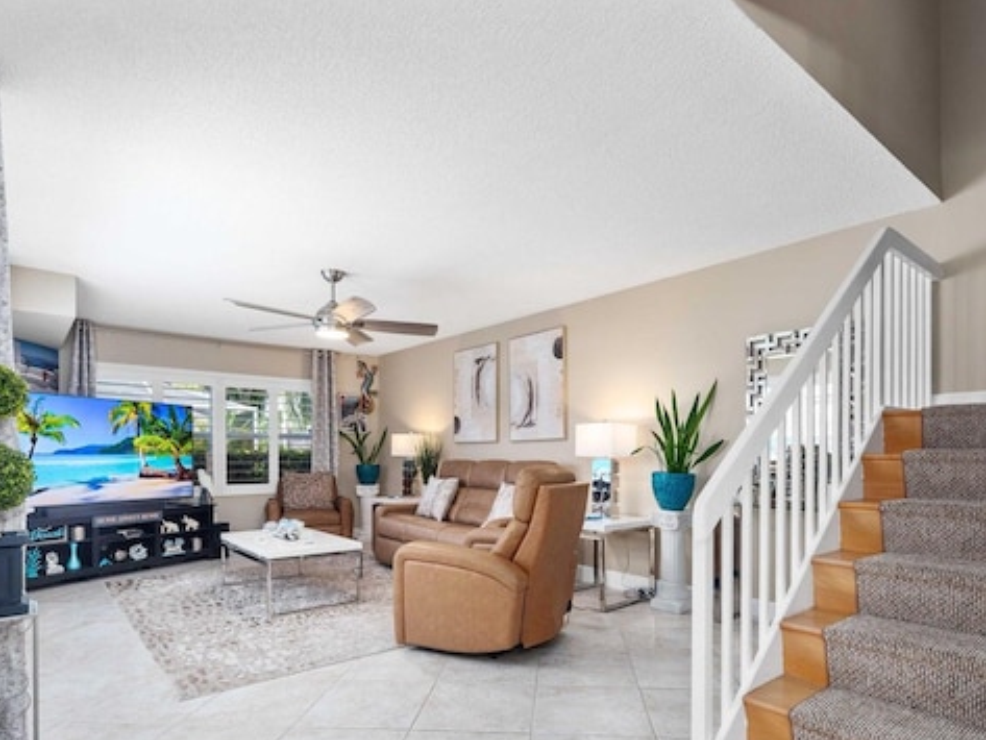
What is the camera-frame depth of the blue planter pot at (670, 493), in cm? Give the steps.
Edges: (651, 486), (695, 486)
Actual size parallel to the image plane ≈ 29.7 cm
Size in the image = 695 − 651 = 44 px
Focal length ≈ 620 px
Distance = focal length × actual size / size in the image = 620 × 29.7 / 44 = 418.5 cm
